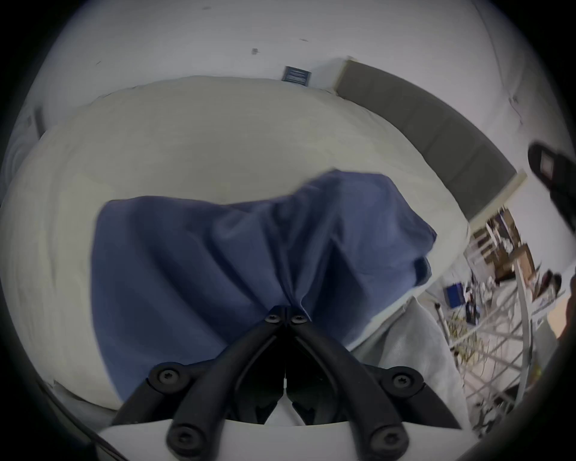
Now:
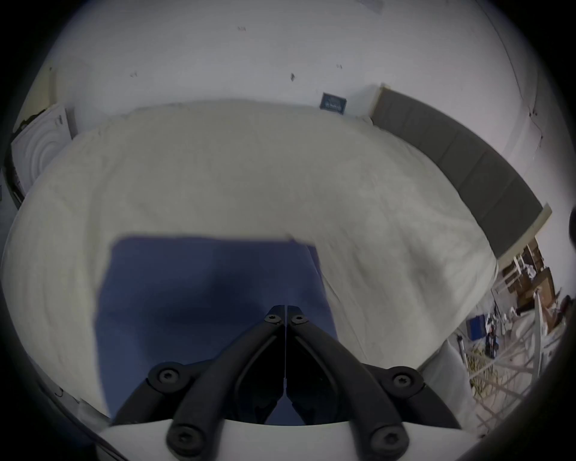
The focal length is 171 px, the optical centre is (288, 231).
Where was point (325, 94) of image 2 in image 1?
[288, 68]
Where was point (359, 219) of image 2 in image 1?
[295, 164]
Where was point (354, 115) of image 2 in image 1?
[318, 87]
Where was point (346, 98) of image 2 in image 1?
[310, 71]
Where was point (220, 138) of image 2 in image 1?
[169, 108]
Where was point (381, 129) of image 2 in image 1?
[345, 99]
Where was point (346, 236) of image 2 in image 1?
[276, 177]
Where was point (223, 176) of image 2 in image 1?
[163, 137]
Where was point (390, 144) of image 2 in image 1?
[351, 111]
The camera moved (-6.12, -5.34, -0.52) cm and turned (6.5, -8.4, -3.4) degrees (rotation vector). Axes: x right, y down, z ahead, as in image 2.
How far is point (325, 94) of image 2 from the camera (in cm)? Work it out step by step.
Match in image 1: (288, 68)
Lens distortion: too large to triangulate
Depth: about 85.0 cm
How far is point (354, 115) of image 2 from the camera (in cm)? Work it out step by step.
Match in image 1: (318, 87)
Lens distortion: too large to triangulate
Depth: about 97.9 cm
